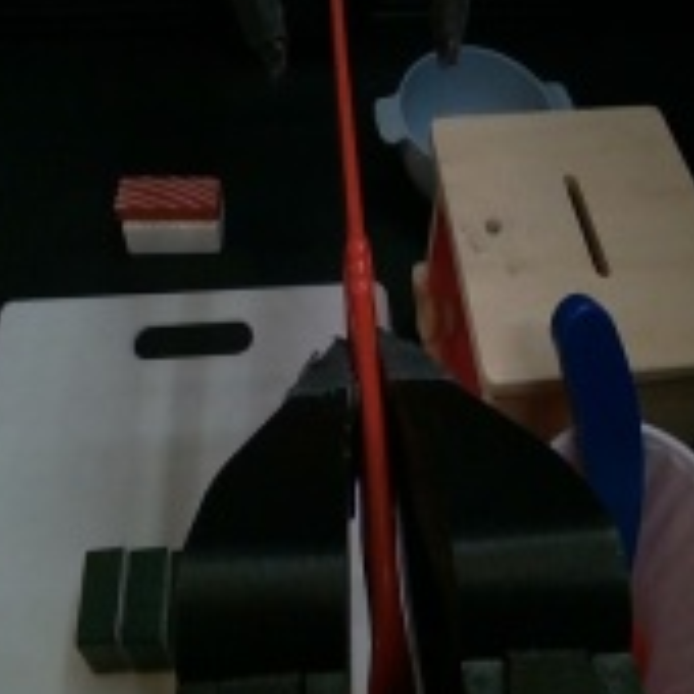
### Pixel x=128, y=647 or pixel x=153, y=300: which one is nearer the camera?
Pixel x=128, y=647.

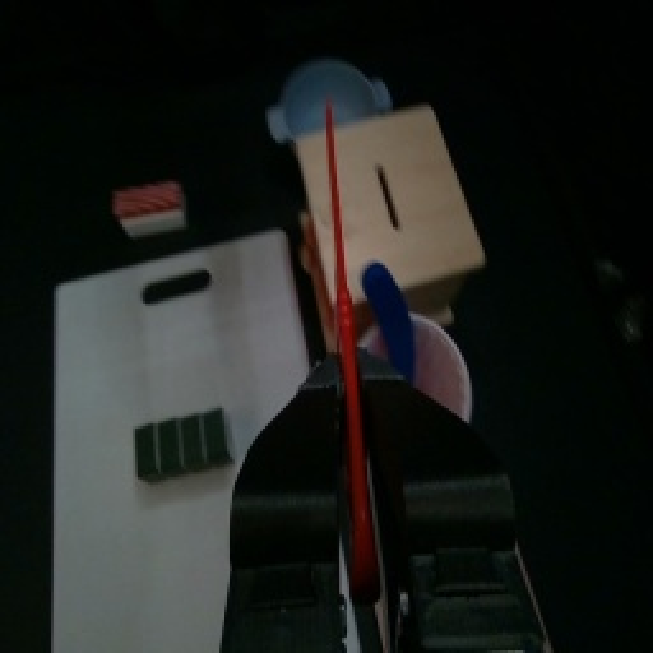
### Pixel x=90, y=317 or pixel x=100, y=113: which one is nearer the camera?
Pixel x=90, y=317.

